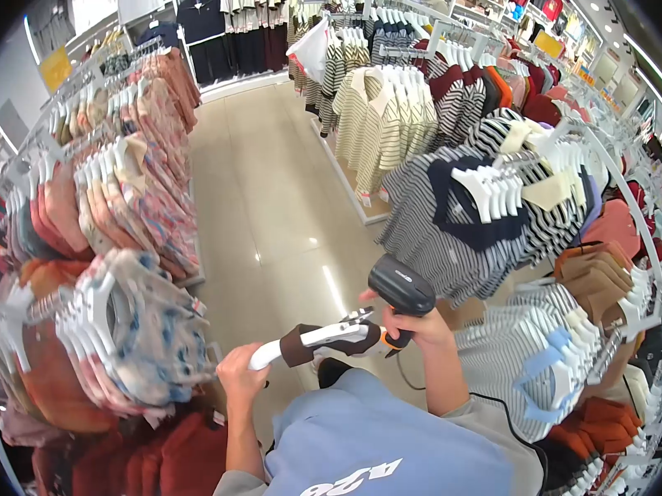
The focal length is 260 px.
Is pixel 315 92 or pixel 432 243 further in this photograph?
pixel 315 92

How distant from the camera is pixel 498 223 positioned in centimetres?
55.9

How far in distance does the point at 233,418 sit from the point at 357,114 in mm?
1132

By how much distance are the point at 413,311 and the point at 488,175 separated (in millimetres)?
462

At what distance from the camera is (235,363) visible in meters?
0.383

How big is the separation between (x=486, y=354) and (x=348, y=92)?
114.3 cm

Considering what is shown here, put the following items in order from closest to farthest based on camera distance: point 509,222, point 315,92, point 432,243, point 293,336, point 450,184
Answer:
point 293,336 < point 509,222 < point 450,184 < point 432,243 < point 315,92

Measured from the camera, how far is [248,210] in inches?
68.10

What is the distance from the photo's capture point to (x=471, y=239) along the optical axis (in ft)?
2.007

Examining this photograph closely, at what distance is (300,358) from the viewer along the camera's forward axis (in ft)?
1.505

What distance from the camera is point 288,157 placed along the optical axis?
2.017 m

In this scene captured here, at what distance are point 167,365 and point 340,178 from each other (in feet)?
5.773

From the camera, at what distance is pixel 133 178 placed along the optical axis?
1.990 feet

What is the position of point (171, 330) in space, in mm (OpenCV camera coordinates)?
(-517, 260, 677)

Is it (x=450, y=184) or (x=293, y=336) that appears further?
(x=450, y=184)

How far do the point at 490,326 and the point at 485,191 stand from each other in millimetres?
376

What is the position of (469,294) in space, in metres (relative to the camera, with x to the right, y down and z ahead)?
(0.413, 0.134, 0.674)

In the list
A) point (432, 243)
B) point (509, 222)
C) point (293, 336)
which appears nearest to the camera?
point (293, 336)

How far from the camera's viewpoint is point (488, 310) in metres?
0.655

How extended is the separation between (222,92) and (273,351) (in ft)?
10.073

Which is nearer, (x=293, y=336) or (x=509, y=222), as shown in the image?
(x=293, y=336)

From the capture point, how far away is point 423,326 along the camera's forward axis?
13.16 inches

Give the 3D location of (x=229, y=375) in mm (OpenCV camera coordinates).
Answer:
(-175, 217, 375)
